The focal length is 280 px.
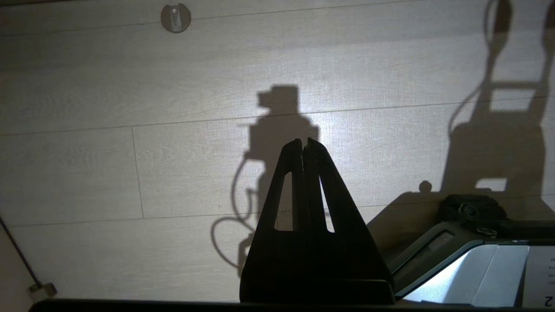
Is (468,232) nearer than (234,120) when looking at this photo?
Yes

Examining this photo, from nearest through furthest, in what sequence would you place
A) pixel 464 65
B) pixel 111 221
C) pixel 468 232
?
1. pixel 468 232
2. pixel 464 65
3. pixel 111 221

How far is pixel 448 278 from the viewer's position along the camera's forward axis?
1.097 ft

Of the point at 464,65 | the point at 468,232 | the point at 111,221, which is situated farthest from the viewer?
the point at 111,221

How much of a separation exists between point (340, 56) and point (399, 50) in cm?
11.2

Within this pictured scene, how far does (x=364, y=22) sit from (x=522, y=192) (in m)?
0.462

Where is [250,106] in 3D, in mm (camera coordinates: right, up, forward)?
(-54, 102, 562)

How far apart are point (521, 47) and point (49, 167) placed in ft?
3.193

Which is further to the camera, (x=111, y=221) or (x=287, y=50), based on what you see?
(x=111, y=221)

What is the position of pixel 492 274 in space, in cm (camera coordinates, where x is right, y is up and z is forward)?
(25.4, -13.9, 33.2)

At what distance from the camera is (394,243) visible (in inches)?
22.91

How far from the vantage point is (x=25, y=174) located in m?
0.604

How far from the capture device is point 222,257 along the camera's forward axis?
60.3 centimetres

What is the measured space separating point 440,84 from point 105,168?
2.286ft

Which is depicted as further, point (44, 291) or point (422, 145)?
point (44, 291)

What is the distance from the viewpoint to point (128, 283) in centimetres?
62.5

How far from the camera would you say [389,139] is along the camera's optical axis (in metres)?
0.560

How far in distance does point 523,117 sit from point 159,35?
0.724 m

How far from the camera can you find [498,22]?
52.5 cm

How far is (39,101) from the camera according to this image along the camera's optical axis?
22.80 inches

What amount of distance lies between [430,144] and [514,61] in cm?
21.4

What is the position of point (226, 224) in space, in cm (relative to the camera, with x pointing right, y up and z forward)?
(-10.9, -13.9, 59.3)

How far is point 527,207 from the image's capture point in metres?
0.565
